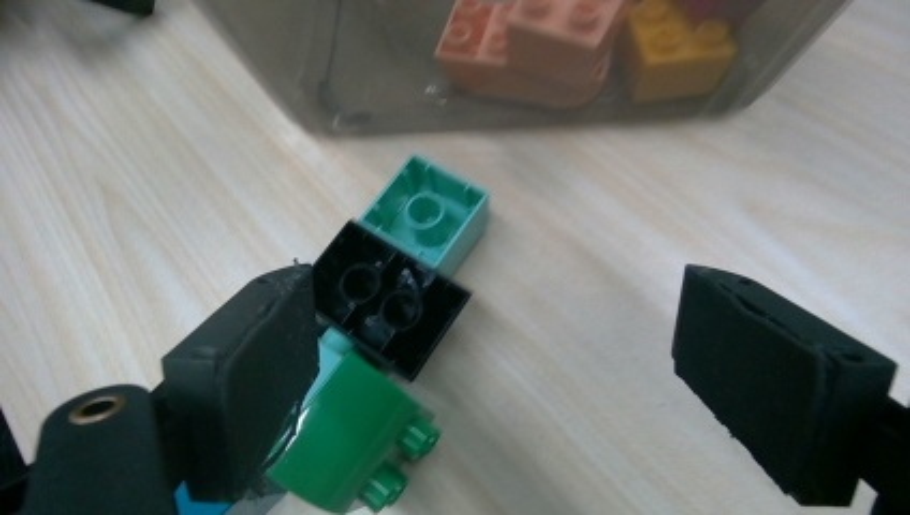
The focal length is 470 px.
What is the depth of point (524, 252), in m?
0.170
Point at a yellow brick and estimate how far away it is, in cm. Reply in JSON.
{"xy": [672, 41], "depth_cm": 15.7}
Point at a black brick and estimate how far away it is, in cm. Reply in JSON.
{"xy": [389, 307], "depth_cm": 14.4}
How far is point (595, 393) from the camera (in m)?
0.149
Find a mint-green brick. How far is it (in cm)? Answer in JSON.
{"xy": [426, 217], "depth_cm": 16.1}
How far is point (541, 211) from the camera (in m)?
0.176
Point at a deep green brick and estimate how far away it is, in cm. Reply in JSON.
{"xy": [350, 440], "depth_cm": 10.9}
